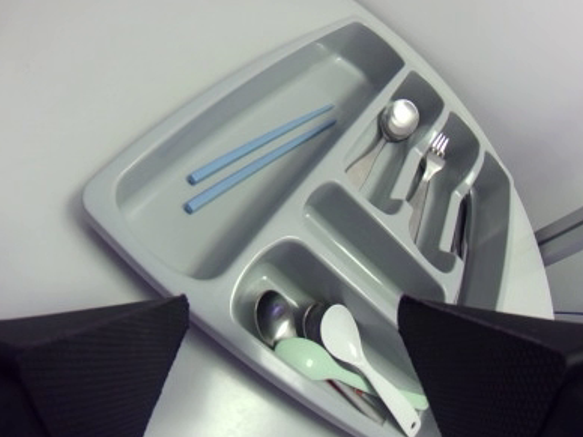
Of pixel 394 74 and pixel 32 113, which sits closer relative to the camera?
pixel 32 113

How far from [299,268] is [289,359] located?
0.179 ft

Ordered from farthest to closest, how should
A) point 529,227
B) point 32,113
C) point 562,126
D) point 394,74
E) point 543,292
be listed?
1. point 562,126
2. point 529,227
3. point 543,292
4. point 394,74
5. point 32,113

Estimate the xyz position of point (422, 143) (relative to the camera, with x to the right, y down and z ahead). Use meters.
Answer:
(0.134, -0.077, 0.326)

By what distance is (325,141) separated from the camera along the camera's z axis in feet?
0.963

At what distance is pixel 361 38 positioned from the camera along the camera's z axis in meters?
0.356

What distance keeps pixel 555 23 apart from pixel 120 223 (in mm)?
713

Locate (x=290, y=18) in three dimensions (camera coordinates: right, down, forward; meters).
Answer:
(-0.002, -0.252, 0.380)

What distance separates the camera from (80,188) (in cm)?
17.6

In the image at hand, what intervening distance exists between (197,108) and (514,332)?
0.625 ft

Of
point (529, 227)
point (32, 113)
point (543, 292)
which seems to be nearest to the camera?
point (32, 113)

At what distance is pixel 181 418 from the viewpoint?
0.151 m

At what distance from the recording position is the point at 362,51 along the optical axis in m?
0.368

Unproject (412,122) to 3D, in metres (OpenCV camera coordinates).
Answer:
(0.137, -0.109, 0.361)

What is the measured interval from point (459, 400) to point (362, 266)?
17.8cm

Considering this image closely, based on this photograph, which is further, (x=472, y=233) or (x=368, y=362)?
(x=472, y=233)

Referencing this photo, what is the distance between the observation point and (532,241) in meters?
0.478

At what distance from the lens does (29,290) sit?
0.454 feet

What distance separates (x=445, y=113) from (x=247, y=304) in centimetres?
29.6

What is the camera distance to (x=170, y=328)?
91 millimetres

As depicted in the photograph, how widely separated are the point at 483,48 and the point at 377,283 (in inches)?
21.72

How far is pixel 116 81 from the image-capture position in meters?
0.219

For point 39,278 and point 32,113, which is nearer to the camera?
point 39,278
